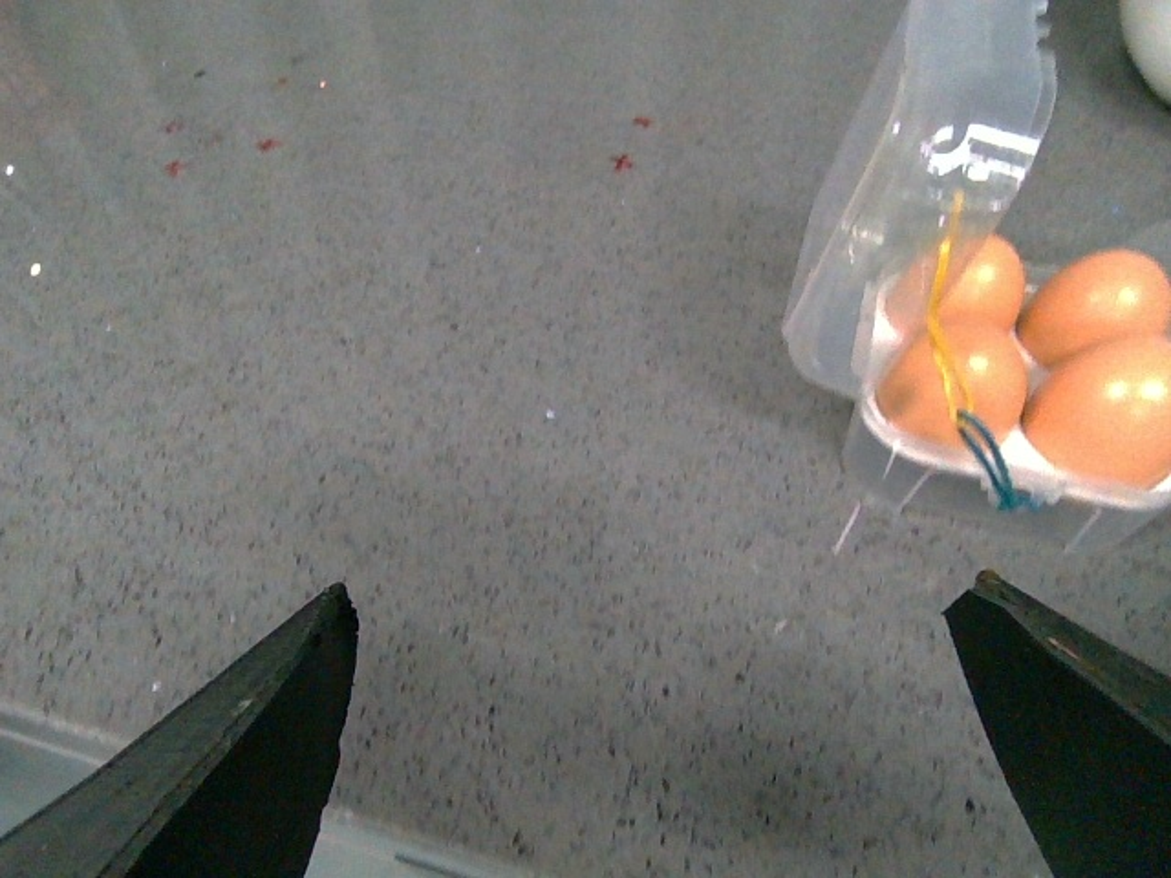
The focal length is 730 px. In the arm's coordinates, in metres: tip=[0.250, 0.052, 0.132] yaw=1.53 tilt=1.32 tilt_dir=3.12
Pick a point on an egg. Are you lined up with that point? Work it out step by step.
Egg: at (1100, 412)
Going straight down, the gripper lands at: (636, 861)
Error right in the picture ≈ 0.137 m
Error up in the picture ≈ 0.100 m
Picture right, in the arm's axes = (cos(yaw), sin(yaw)) = (cos(1.53), sin(1.53)) = (0.041, 0.999)
Picture up, in the arm's axes = (-sin(yaw), cos(yaw)) = (-0.999, 0.041)
Move = error right × picture right + error up × picture up = 0.137 × (0.041, 0.999) + 0.100 × (-0.999, 0.041) = (-0.094, 0.141) m
New position = tip + move = (0.250, 0.052) + (-0.094, 0.141) = (0.156, 0.193) m
Distance to move = √((-0.094)² + 0.141²) = 0.169 m
Lined up (within 0.02 m)? 0.169 ≥ 0.02, so no
